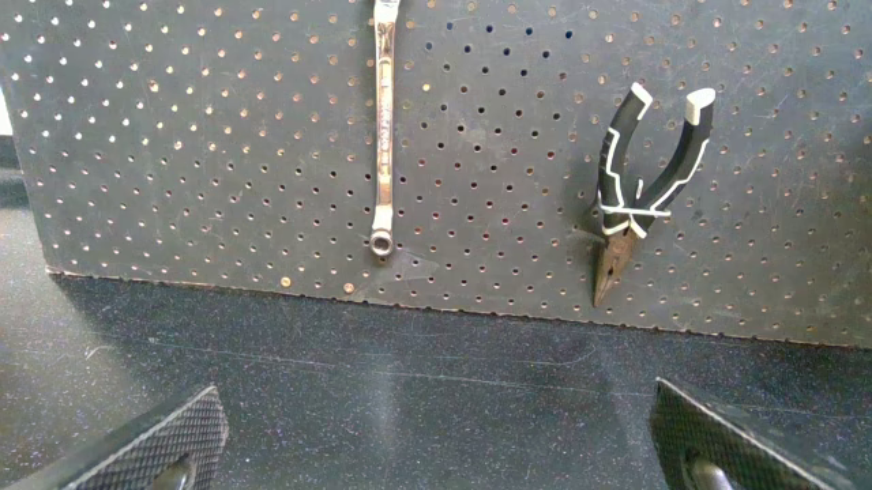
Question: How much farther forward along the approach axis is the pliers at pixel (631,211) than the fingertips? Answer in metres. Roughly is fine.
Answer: about 0.20 m

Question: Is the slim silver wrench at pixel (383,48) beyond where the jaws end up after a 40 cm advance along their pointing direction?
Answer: no

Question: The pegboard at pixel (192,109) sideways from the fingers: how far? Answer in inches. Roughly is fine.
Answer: 7 in left

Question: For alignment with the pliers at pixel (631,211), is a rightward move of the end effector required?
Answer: yes

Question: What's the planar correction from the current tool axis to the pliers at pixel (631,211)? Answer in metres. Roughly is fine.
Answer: 0.12 m right, 0.03 m down

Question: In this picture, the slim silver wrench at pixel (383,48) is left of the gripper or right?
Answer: left

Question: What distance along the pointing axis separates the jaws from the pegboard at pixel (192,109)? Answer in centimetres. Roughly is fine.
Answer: about 25 cm

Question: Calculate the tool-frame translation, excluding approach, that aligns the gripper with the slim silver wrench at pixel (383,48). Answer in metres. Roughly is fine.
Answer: 0.04 m left, 0.06 m up

